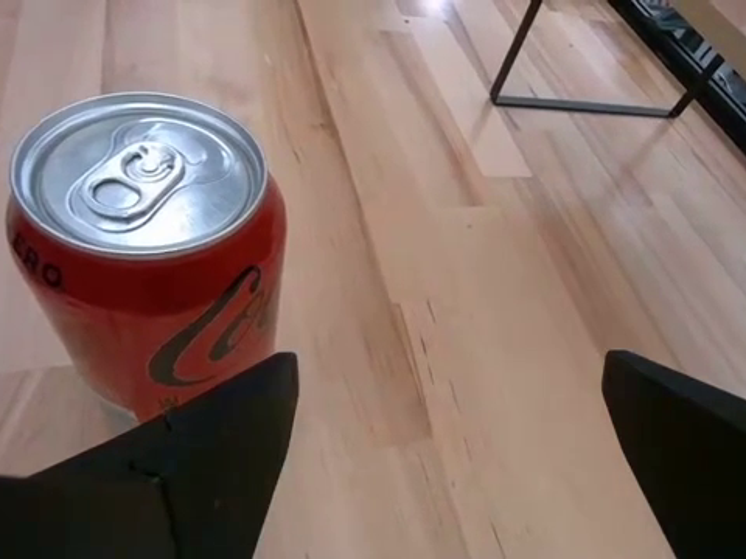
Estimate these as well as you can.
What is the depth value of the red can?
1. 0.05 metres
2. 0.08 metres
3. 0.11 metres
3.
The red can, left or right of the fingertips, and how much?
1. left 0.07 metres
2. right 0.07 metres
1.
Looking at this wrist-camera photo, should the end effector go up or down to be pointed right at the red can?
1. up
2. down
1.
